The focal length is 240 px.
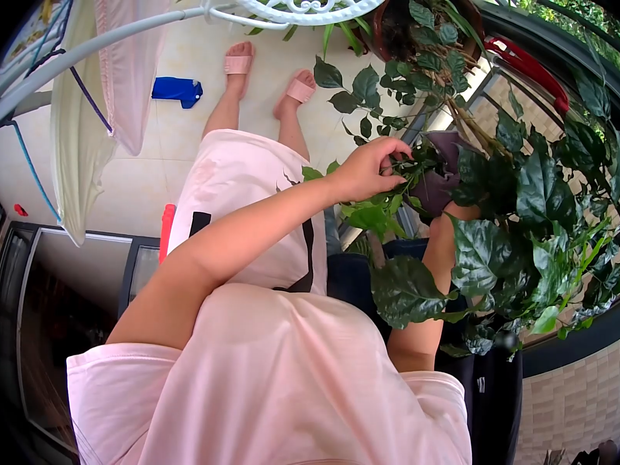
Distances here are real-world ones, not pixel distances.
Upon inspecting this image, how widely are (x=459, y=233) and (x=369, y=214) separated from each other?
0.333 feet

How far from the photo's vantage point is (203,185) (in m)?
0.439

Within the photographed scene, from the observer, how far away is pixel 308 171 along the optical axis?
0.354 metres

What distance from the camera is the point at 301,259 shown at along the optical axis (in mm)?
420

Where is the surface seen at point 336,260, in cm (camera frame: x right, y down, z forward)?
(5.9, 6.2, 53.3)

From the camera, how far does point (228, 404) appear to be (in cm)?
12.1

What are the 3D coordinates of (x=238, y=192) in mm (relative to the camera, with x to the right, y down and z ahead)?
(-151, -84, 479)

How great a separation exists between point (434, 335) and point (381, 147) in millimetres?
299

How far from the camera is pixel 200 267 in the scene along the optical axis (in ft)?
0.699

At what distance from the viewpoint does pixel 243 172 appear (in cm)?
49.9

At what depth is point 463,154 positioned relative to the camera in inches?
8.38

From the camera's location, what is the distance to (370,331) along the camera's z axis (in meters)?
0.219

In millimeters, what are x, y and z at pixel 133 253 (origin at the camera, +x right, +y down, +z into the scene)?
(-1282, 145, 1365)

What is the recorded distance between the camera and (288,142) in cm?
69.1
